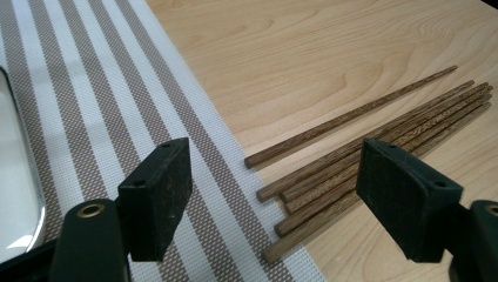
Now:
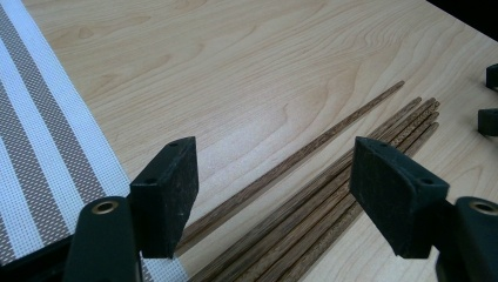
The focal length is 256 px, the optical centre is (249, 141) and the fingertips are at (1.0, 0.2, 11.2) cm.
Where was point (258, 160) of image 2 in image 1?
[321, 112]
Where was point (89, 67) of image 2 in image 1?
[182, 29]
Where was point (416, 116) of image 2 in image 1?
[468, 95]
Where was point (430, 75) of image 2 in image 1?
[483, 64]
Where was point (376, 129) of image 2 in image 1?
[429, 101]
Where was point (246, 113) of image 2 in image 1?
[310, 76]
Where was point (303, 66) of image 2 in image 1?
[360, 45]
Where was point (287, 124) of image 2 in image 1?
[346, 88]
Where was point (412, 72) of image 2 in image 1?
[465, 60]
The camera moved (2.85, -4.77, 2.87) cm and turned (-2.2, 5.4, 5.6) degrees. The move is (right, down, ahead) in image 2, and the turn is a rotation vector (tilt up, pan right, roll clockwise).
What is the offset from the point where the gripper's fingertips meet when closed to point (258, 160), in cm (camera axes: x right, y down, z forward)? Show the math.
Match in image 1: (321, 112)
Lens distortion: small
Corrected for the turn = (321, 112) rotated by (2.2, -5.4, -5.6) degrees = (292, 97)
Shift in y = 97 − 160 = -63 px
Pixels from centre = 97 − 141 = -44 px
Depth = (focal length × move down − pixels from centre × move ahead) / shift = (256 × (-4.77) − (-44) × 2.87) / (-63) = (-1221.12 − (-126.28)) / (-63) = -1094.84 / (-63) = 17.4 cm
Right of the camera = (x − centre x) × depth / focal length = (258 − 249) × 17.4 / 256 = 0.6 cm
Down from the camera = (y − centre y) × depth / focal length = (160 − 141) × 17.4 / 256 = 1.3 cm
Offset = (right, down, depth) − fingertips = (0.6, 1.3, 17.4) − (1.0, 0.2, 11.2) = (-0.4, 1.1, 6.2) cm
Would closing now pinch that exact spot? no
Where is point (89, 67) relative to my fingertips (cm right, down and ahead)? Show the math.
Match in image 1: (182, 29)
Lens distortion: small
Corrected for the turn = (182, 29) rotated by (2.2, -5.4, -5.6) degrees = (142, 22)
Shift in x = 142 − 89 = 53 px
Pixels from centre = 142 − 249 = -107 px
Depth = (focal length × move right − pixels from centre × move ahead) / shift = (256 × 2.85 − (-107) × 2.87) / 53 = (729.6 − (-307.09)) / 53 = 1036.69 / 53 = 19.6 cm
Right of the camera = (x − centre x) × depth / focal length = (89 − 249) × 19.6 / 256 = -12.2 cm
Down from the camera = (y − centre y) × depth / focal length = (67 − 141) × 19.6 / 256 = -5.7 cm
Offset = (right, down, depth) − fingertips = (-12.2, -5.7, 19.6) − (1.0, 0.2, 11.2) = (-13.2, -5.9, 8.4) cm
Would closing now pinch that exact spot? no
